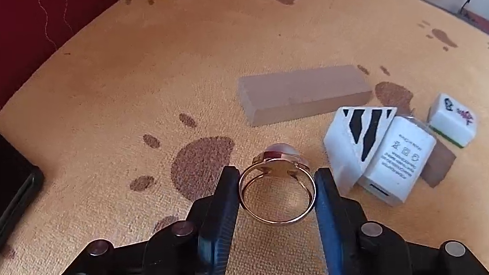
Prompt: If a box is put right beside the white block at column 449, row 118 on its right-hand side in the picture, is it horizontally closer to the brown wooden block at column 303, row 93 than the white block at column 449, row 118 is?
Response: no

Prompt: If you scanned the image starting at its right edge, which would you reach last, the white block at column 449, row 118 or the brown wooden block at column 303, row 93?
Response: the brown wooden block

